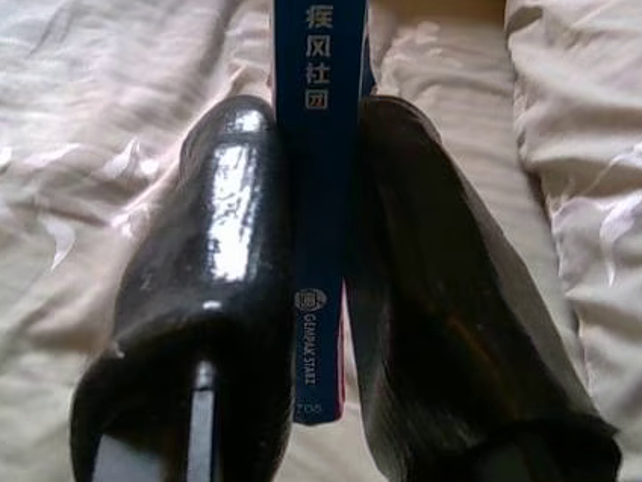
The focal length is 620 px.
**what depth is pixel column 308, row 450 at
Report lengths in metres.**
approximately 0.300 metres

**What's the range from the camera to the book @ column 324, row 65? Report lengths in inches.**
approximately 2.8 inches

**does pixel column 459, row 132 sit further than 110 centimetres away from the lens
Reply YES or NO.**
NO

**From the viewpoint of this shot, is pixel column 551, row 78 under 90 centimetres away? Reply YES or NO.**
YES

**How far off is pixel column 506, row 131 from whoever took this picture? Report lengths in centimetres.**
approximately 46.3 centimetres

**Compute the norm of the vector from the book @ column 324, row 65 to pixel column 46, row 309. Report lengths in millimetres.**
approximately 297 millimetres

